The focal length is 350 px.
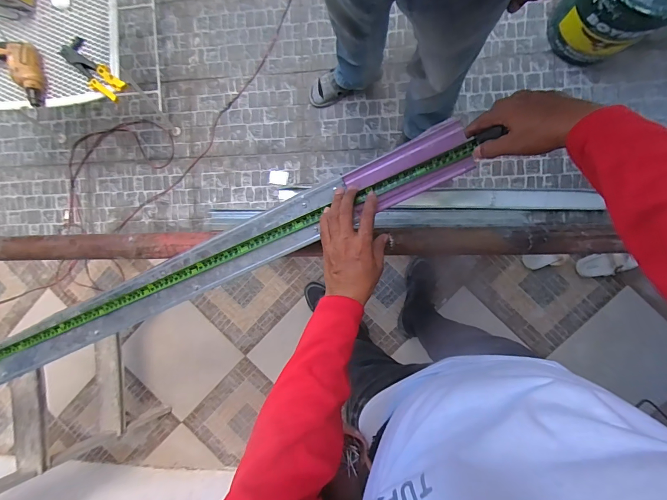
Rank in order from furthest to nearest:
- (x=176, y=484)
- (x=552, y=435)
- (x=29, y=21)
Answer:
(x=176, y=484)
(x=29, y=21)
(x=552, y=435)

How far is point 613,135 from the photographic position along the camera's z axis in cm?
31.8

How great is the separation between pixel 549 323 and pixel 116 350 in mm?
1661

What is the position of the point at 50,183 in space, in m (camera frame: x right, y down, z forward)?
(-1.249, -0.294, 1.525)

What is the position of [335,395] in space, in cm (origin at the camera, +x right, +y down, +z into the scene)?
(0.2, 16.2, 38.6)

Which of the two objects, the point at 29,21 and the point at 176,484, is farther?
the point at 176,484

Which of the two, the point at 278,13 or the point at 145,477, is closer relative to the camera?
the point at 278,13

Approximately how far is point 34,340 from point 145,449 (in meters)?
1.218

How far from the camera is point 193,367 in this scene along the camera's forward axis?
4.903ft

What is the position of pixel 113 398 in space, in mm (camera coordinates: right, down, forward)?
(-826, 556, 1298)

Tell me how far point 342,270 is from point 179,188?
3.948 ft

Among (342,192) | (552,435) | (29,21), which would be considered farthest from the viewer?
(29,21)

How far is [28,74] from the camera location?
1.055m

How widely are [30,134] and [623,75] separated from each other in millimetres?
2331

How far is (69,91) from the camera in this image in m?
1.128

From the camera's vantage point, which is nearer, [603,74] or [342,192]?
[342,192]

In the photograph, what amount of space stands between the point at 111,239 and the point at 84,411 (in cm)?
149.1

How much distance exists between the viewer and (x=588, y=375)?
1300 mm

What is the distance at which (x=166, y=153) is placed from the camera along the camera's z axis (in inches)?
56.23

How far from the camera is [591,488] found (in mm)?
198

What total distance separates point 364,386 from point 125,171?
137.9 cm

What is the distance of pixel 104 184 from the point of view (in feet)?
4.834

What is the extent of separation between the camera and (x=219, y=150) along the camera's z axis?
1.408 m
